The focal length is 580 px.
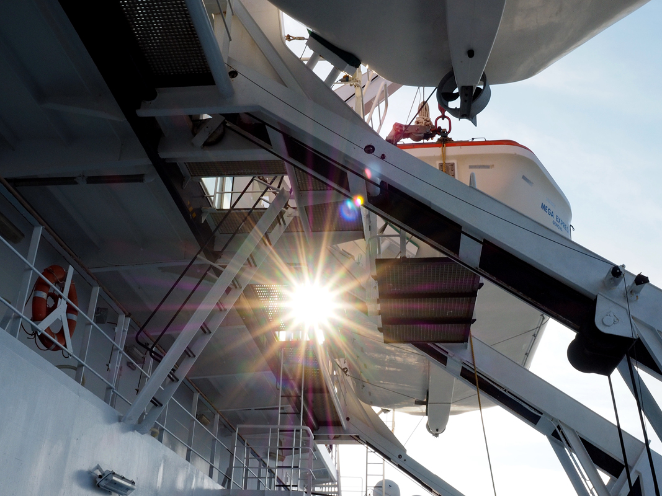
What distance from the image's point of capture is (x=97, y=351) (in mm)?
7091

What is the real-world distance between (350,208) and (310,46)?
185cm

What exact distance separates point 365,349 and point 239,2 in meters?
6.01

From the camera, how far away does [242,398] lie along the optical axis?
11.1 m

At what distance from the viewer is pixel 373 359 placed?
9.45 meters

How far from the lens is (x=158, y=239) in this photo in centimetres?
665

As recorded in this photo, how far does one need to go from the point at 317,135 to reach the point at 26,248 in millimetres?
3763

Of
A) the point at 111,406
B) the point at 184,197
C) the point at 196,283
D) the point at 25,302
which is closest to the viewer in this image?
the point at 25,302

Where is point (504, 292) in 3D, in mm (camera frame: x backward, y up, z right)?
(-7099, -550, 2146)

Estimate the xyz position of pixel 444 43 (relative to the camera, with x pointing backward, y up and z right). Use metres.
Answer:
(-4.13, 1.48, 0.82)

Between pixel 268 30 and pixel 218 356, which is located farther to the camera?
pixel 218 356

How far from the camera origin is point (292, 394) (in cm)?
1047

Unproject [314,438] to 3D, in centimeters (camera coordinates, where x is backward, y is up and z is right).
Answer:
(-1163, -386, -32)

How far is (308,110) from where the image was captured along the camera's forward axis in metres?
4.34

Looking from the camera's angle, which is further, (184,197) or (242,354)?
(242,354)

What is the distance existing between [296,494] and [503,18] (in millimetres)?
7251

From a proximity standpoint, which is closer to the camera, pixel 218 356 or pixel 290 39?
pixel 290 39

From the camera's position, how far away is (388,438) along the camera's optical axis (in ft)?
37.6

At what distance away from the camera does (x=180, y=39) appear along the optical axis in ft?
13.5

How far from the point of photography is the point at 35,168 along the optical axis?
17.1 ft

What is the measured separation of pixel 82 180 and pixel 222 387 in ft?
19.4

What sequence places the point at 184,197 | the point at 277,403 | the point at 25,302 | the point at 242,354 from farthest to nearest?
1. the point at 277,403
2. the point at 242,354
3. the point at 184,197
4. the point at 25,302

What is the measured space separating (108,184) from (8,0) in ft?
6.31
